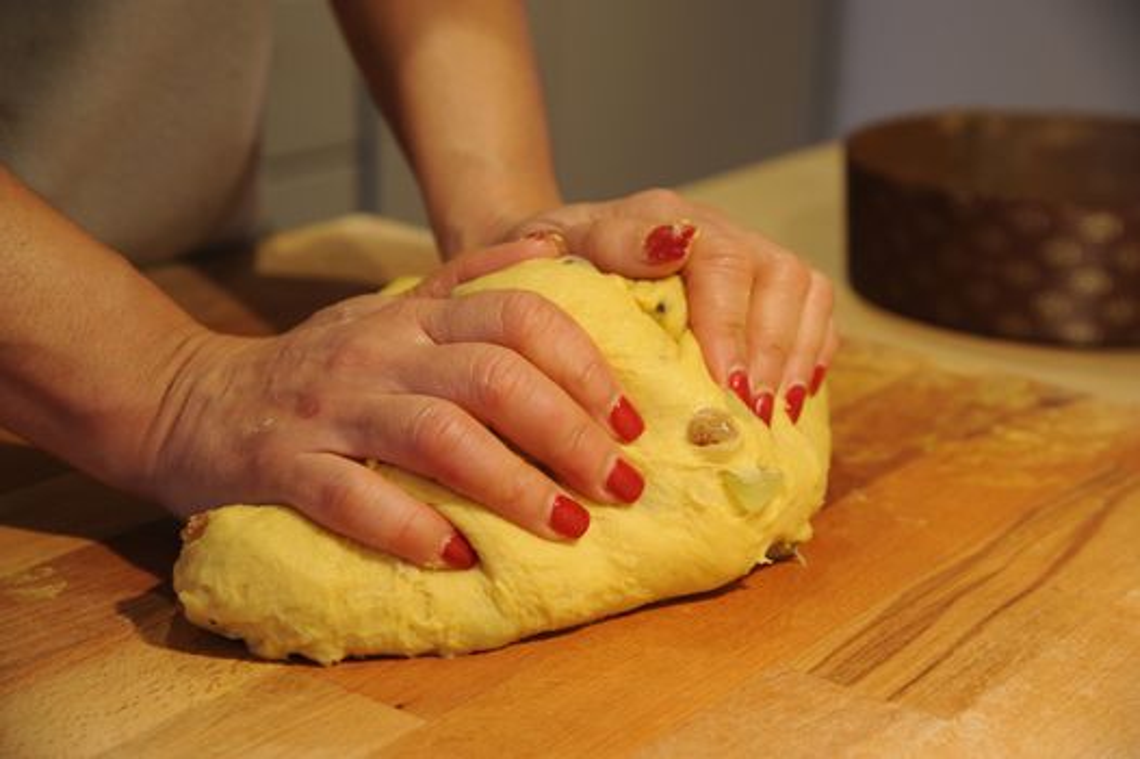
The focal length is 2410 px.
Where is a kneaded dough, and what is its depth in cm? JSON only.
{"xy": [525, 571], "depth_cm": 80.7}
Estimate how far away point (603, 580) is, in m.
0.818
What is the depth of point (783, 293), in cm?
91.5
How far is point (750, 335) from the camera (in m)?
0.900
